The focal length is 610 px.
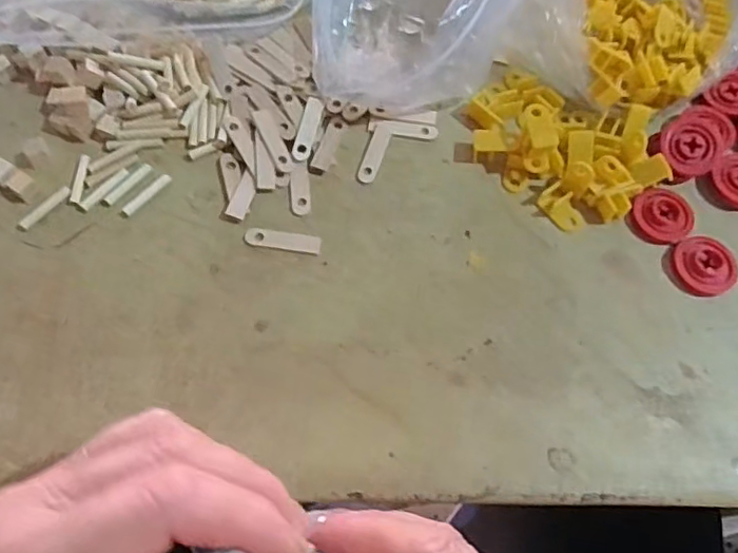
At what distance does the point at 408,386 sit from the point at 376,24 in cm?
22.9

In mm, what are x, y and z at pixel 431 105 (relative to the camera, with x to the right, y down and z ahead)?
(37, -100, 357)

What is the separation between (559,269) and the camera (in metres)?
0.317

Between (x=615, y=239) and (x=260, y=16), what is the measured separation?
24.4 cm

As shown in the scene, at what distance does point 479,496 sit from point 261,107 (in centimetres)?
23.2

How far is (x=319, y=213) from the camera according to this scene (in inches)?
12.77

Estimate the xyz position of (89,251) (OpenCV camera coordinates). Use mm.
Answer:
(-143, -13, 311)

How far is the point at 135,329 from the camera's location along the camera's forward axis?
0.295m

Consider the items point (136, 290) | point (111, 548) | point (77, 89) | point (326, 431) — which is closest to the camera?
point (111, 548)

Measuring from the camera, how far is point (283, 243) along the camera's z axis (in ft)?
1.032

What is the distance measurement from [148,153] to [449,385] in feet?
0.672

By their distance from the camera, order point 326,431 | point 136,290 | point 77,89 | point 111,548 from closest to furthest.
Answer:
1. point 111,548
2. point 326,431
3. point 136,290
4. point 77,89

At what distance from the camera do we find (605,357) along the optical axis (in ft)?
0.976

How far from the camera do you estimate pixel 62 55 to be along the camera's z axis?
0.345 m

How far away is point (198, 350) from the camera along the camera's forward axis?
291mm

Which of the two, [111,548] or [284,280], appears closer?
[111,548]

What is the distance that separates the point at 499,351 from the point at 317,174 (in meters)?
0.135

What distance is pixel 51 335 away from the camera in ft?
0.953

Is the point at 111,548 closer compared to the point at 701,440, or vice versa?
the point at 111,548

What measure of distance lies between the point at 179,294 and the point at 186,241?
0.097ft

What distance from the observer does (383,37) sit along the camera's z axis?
1.223 feet

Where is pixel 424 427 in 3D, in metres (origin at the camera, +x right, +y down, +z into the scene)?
(0.025, 0.069, 0.277)

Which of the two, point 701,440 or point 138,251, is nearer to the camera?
point 701,440
